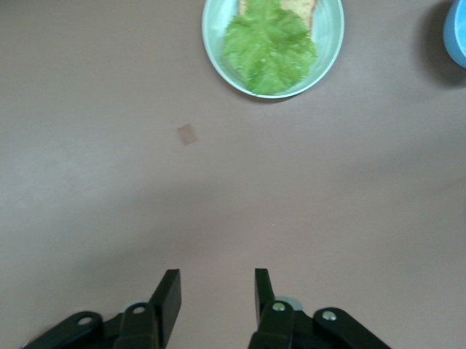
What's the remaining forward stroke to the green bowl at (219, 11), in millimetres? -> About 264mm
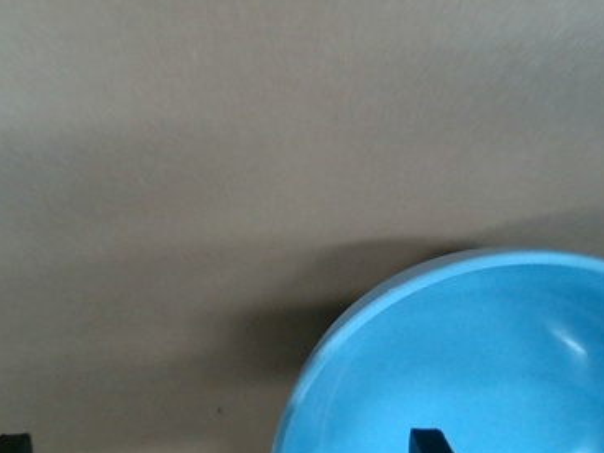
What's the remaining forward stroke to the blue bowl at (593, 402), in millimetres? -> About 49mm
